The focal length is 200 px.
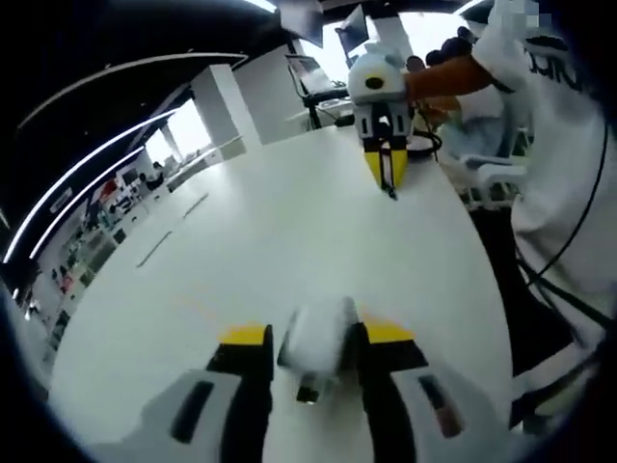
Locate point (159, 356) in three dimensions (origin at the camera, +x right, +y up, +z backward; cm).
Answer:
(-16.7, -13.7, -14.1)

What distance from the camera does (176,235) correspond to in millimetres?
382

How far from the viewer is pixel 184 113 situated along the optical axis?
3.858 m

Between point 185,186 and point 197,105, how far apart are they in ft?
14.144

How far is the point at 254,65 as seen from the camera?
3.590 meters

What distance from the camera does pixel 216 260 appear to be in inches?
9.75

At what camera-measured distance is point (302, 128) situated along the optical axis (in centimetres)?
229.2

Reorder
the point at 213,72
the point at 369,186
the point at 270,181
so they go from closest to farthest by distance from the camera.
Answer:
the point at 369,186 < the point at 270,181 < the point at 213,72

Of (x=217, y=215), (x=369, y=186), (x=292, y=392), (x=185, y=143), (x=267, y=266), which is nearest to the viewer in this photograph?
(x=292, y=392)

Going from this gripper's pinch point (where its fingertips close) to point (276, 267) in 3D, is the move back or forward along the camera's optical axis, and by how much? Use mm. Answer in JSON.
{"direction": "forward", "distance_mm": 77}

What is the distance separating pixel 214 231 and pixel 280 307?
22.6 centimetres

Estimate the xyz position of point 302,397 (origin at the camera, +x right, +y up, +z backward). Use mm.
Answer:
(-5, -86, -78)

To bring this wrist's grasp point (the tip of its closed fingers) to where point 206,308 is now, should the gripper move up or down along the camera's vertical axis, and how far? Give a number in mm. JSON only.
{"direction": "down", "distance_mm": 32}

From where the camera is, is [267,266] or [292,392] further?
[267,266]

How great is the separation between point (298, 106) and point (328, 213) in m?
4.846

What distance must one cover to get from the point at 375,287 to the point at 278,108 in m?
5.137

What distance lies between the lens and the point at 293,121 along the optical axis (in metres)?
2.280

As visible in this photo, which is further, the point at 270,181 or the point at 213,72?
the point at 213,72

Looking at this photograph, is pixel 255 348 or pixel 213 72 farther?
pixel 213 72

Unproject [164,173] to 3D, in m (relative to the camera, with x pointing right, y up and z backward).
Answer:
(-2.809, 1.088, -2.994)

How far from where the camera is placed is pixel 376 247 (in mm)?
178

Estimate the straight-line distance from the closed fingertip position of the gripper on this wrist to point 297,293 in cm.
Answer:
4.4

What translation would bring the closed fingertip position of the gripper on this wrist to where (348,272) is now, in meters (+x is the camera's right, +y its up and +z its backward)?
(0.033, 0.015, -0.043)

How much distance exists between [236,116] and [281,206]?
14.971 ft

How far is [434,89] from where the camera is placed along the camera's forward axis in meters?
0.251

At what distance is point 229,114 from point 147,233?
4.157 m

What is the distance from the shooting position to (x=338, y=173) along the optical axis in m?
0.336
